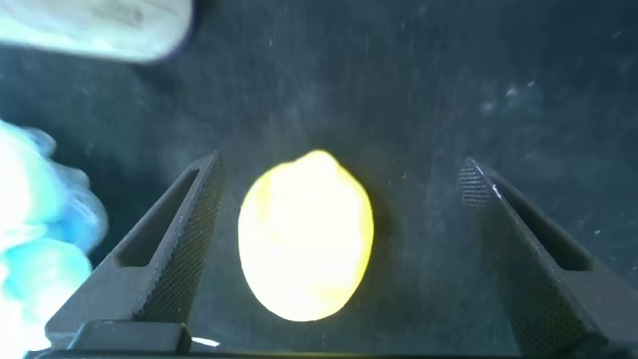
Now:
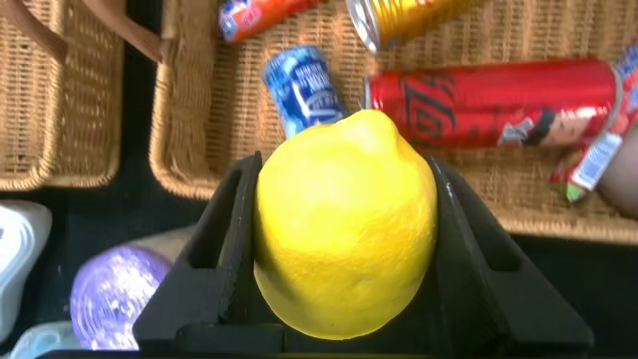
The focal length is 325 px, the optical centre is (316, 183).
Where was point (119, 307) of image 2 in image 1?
out of view
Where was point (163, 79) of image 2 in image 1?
out of view
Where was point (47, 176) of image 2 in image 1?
out of view
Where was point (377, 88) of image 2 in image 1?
out of view
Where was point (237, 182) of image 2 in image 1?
on the gripper
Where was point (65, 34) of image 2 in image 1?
out of view
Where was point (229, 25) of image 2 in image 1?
out of view
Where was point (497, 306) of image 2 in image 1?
on the gripper
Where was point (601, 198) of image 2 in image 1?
out of view
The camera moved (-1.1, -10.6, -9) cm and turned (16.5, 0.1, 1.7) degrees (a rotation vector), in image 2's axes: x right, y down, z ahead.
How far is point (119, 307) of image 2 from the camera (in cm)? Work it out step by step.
Same point in image 1: out of view, so can't triangulate
Estimated depth ≈ 16.8 cm
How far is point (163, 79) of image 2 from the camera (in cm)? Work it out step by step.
Same point in image 1: out of view, so can't triangulate
Estimated depth ≈ 21.0 cm
